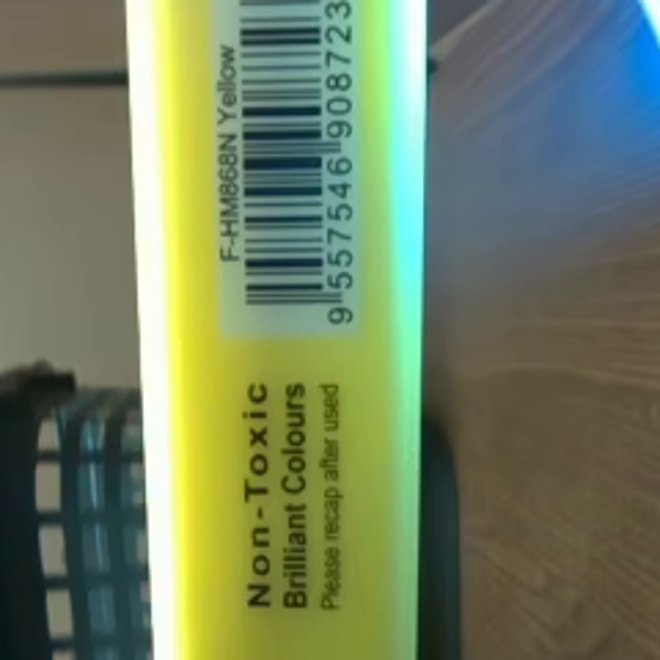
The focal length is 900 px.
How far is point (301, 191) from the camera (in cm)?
7.4
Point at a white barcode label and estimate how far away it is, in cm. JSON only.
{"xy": [284, 37], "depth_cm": 7.2}
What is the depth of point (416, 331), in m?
0.079
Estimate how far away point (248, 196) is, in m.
0.075
